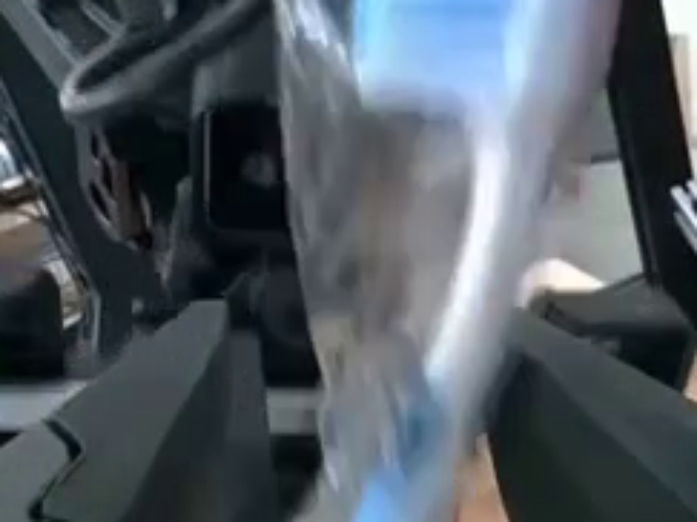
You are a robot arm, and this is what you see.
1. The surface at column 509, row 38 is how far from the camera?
7.7 cm
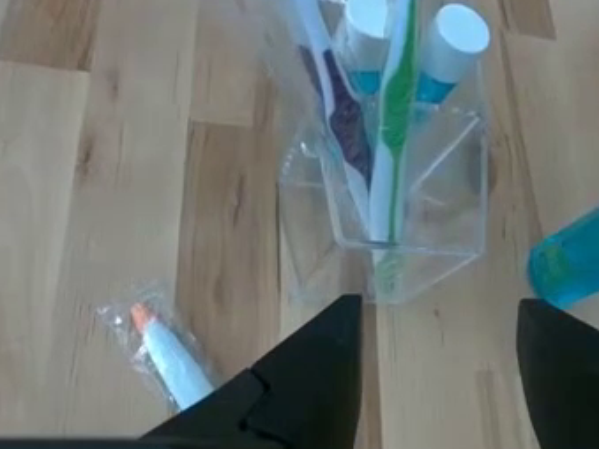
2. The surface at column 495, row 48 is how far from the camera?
33.9 cm
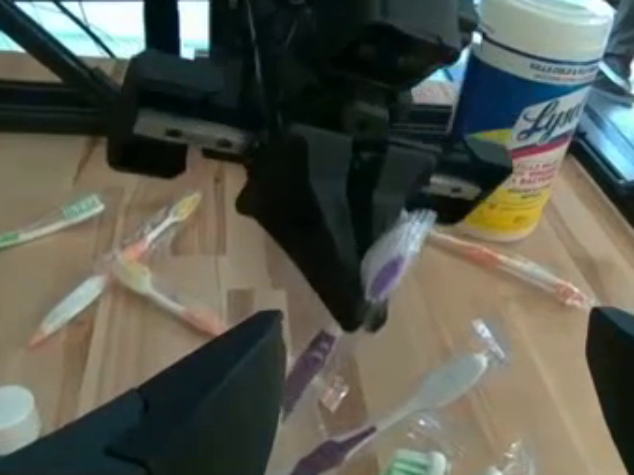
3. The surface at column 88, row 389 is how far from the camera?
39.3 cm
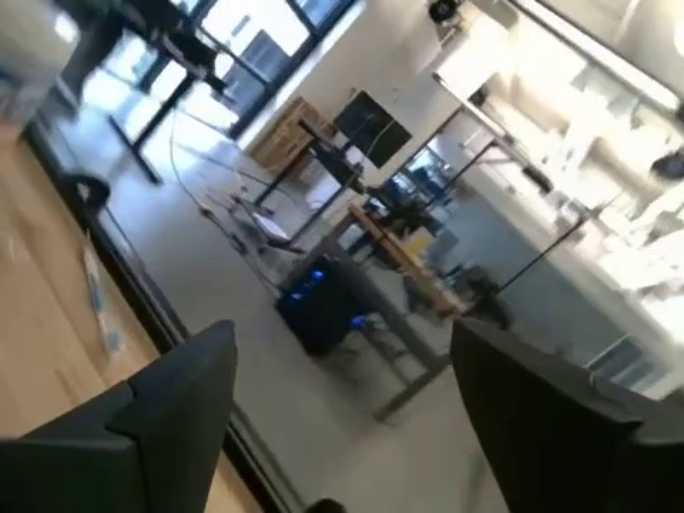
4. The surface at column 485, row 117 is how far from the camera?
466.1 cm
